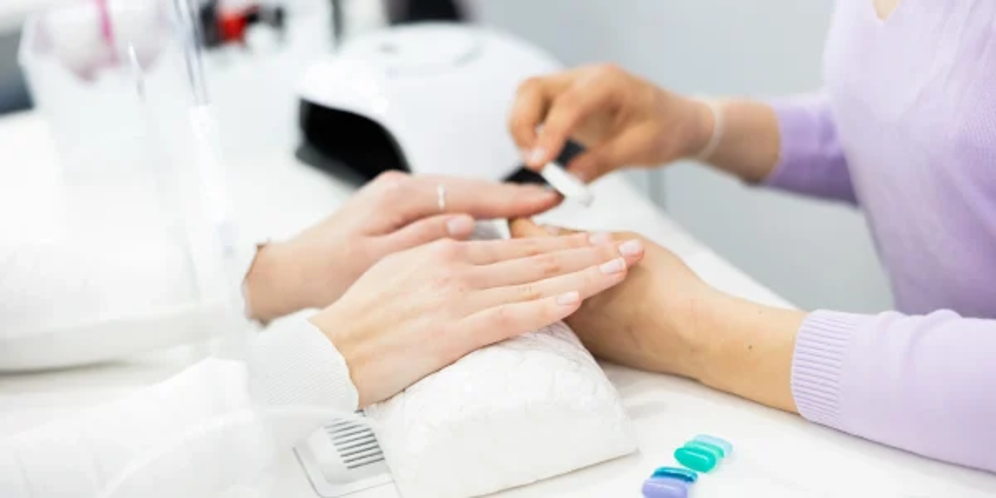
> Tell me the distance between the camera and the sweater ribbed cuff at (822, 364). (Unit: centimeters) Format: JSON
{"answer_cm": 95.7}
